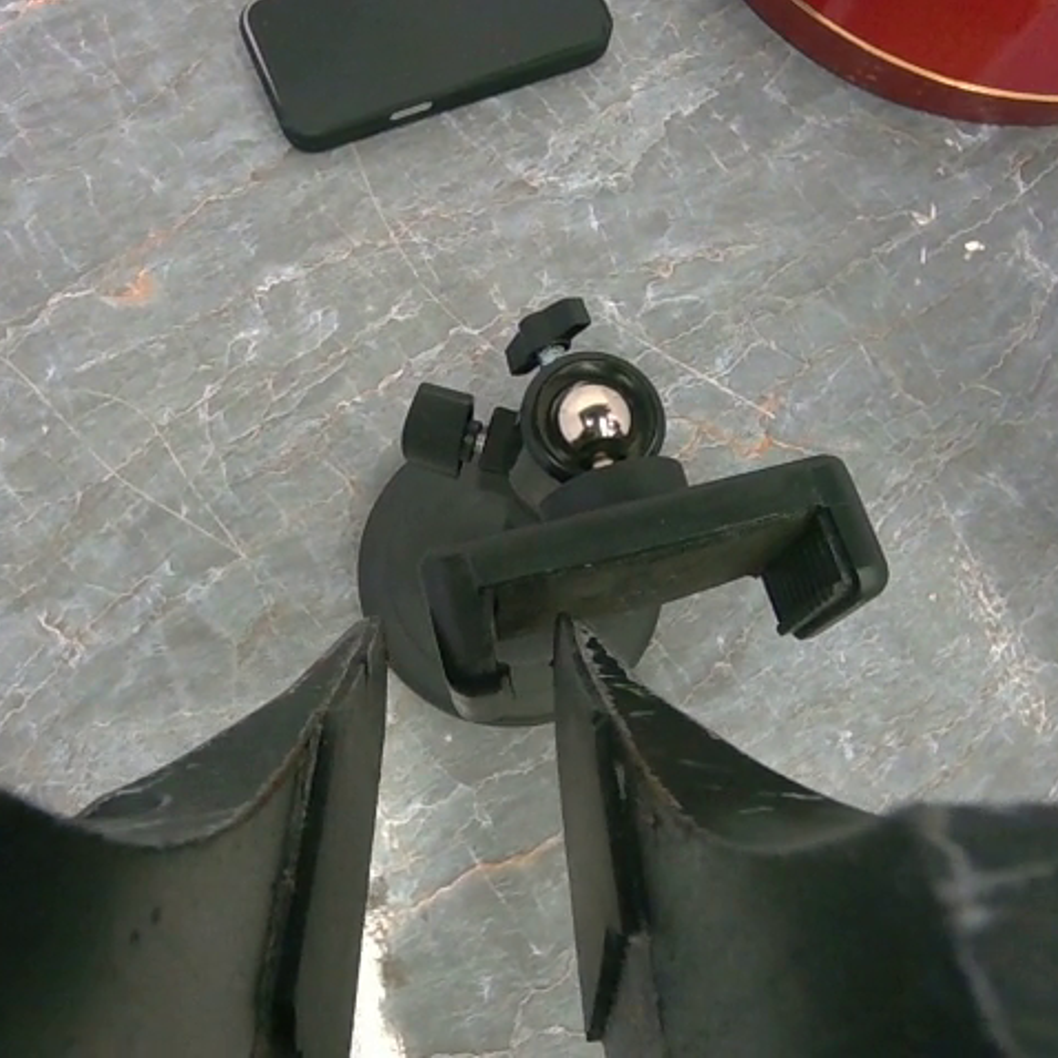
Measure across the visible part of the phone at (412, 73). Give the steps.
True size ≈ 13.0 cm
Edge pixels: (257, 73), (563, 73)
Apparent size = 563 - 257 = 306 px
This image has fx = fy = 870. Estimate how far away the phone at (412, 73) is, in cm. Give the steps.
Depth = focal length * true size / apparent size = 870 * 13.0 / 306 = 37.0 cm
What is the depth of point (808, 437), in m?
0.345
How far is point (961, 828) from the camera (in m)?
0.034
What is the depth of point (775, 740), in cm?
31.8
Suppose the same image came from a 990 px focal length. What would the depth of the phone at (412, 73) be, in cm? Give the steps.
Depth = focal length * true size / apparent size = 990 * 13.0 / 306 = 42.1 cm
